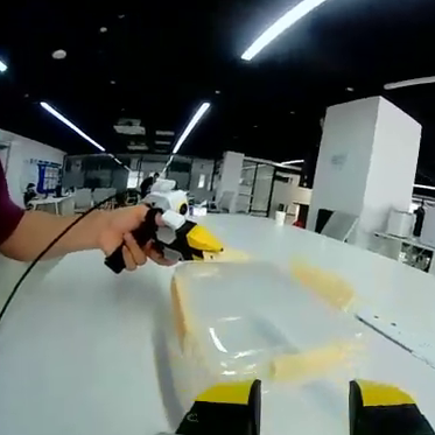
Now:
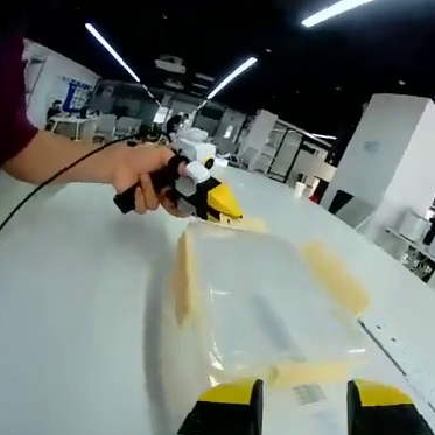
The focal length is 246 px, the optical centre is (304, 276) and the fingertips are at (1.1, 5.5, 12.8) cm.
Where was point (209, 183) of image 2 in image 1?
[186, 227]
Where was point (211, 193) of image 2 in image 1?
[190, 234]
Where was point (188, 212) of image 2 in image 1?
[175, 259]
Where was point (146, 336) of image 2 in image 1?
[159, 376]
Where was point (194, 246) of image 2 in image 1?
[183, 285]
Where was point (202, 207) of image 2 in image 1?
[185, 250]
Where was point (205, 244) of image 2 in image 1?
[194, 281]
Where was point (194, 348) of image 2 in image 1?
[200, 368]
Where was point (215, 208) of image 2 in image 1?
[196, 247]
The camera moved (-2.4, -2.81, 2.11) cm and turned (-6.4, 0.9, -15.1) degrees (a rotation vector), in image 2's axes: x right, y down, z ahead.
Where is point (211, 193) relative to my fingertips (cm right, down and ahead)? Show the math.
In image 1: (190, 234)
Lens distortion: large, but it mostly cancels out here
With the camera's turn undone = (190, 234) rotated by (6.4, -0.9, 15.1) degrees = (201, 175)
Parallax in y = 175 - 193 = -18 px
Pixels from centre = 175 - 276 = -101 px
Depth = (focal length * move down - pixels from centre * move ahead) / parallax = (246 * (-2.81) - (-101) * 2.11) / (-18) = (-691.26 - (-213.11)) / (-18) = -478.15 / (-18) = 26.6 cm
Right of the camera ≈ -11.1 cm
Down from the camera ≈ -9.9 cm
Offset = (right, down, depth) - fingertips = (-11.1, -9.9, 26.6) - (1.1, 5.5, 12.8) = (-12.2, -15.4, 13.8) cm
Between the fingers? no
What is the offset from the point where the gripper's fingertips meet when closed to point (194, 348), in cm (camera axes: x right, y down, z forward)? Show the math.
In image 1: (200, 368)
Lens distortion: large, but it mostly cancels out here
With the camera's turn undone = (200, 368) rotated by (6.4, -0.9, 15.1) degrees = (182, 309)
Parallax in y = 309 - 348 = -39 px
Pixels from centre = 309 - 276 = 33 px
Depth = (focal length * move down - pixels from centre * move ahead) / parallax = (246 * (-2.81) - 33 * 2.11) / (-39) = (-691.26 - 69.63) / (-39) = -760.89 / (-39) = 19.5 cm
Right of the camera ≈ -9.8 cm
Down from the camera ≈ 6.4 cm
Offset = (right, down, depth) - fingertips = (-9.8, 6.4, 19.5) - (1.1, 5.5, 12.8) = (-10.9, 0.9, 6.7) cm
Between the fingers? no
